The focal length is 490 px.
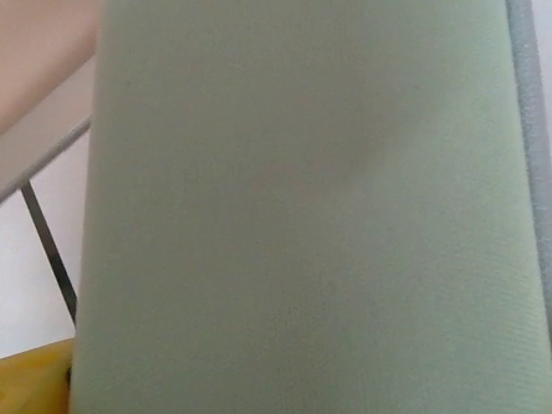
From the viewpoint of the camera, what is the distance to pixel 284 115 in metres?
0.07

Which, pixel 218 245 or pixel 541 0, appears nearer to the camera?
pixel 218 245

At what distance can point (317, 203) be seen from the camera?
0.07m

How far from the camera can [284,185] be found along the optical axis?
0.224 feet

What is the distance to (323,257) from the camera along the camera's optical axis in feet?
0.21

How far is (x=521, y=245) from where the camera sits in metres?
0.06

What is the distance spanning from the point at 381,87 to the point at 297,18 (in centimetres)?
1.7

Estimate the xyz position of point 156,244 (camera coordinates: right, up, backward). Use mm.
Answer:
(-17, -5, -69)

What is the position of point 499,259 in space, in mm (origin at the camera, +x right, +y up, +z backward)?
(29, -7, -62)

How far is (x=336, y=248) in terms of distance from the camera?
0.215ft

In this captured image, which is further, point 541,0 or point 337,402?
point 541,0

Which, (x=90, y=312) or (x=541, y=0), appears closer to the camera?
(x=90, y=312)

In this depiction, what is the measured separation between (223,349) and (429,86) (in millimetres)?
46

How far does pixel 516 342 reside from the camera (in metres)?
0.06

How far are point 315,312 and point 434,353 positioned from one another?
1.6 cm

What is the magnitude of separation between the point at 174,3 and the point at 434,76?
41 millimetres

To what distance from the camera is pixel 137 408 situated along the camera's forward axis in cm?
6.6

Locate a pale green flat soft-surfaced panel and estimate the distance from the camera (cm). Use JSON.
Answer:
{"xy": [313, 187], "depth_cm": 6.7}
